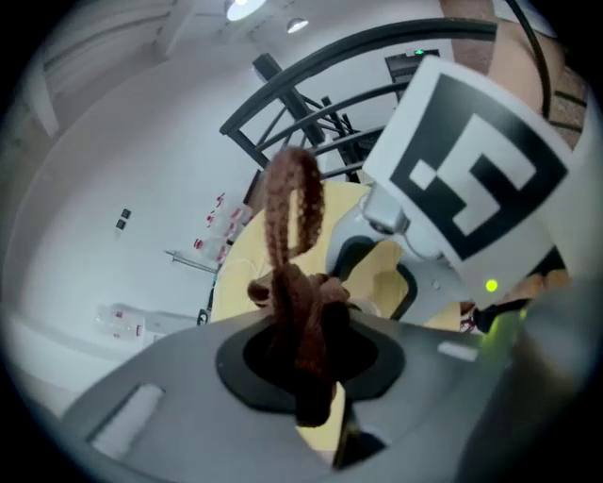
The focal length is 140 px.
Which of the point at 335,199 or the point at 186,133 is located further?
the point at 186,133

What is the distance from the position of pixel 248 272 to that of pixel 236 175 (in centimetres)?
203.8

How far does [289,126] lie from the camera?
59.0cm

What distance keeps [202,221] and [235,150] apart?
1.230 m

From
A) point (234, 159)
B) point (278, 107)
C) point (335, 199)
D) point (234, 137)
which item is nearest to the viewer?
point (335, 199)

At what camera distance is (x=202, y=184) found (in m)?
1.529

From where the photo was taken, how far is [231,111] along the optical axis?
181.0 centimetres

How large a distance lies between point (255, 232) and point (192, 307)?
1715mm

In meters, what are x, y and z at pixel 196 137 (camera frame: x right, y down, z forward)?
(-1.426, -1.330, 1.415)

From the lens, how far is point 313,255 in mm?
283

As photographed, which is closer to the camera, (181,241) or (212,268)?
(181,241)

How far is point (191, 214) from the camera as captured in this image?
1.437 m

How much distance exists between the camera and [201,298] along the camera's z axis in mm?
1457

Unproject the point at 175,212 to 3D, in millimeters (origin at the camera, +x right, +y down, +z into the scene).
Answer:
(-1439, -265, 1289)

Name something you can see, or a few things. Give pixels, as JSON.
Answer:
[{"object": "brown cloth", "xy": [299, 322]}]

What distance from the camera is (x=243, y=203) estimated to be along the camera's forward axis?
2.027m

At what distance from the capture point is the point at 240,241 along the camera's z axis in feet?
1.545

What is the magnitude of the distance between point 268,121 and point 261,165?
2.456 m
